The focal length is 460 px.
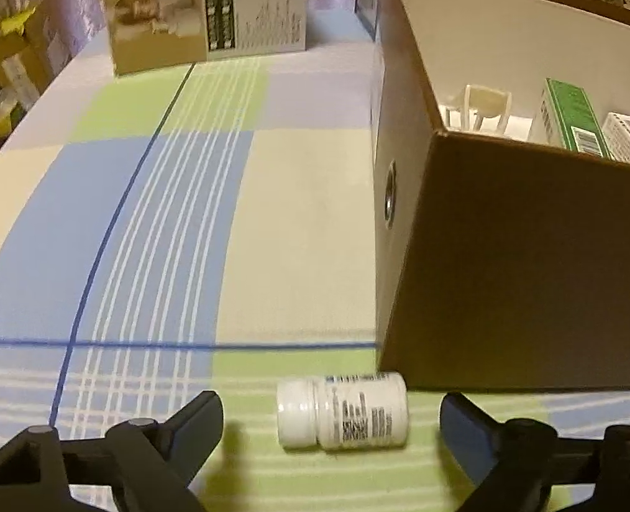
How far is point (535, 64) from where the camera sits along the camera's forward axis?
12.10 inches

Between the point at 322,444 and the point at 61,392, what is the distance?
0.120 metres

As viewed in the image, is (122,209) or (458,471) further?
(122,209)

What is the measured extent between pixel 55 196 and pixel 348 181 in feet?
0.629

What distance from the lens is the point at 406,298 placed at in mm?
143

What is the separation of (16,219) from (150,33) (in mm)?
208

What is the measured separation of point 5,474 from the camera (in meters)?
0.070

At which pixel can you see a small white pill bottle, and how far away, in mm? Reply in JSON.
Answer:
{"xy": [343, 412], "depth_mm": 156}

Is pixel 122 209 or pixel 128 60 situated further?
pixel 128 60

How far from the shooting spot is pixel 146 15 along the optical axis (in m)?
0.349

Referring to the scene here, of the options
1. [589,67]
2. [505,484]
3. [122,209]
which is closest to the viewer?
[505,484]

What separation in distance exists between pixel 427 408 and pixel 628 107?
0.322 meters

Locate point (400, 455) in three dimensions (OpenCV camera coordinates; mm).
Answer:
(33, 78, 167)

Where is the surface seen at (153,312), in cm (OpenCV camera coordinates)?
(-7.8, 2.6, 21.3)

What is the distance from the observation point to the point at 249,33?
0.389 metres

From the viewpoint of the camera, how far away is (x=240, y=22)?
1.242 ft

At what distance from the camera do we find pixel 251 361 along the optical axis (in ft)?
0.646

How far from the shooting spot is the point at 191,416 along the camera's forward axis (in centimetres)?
11.8
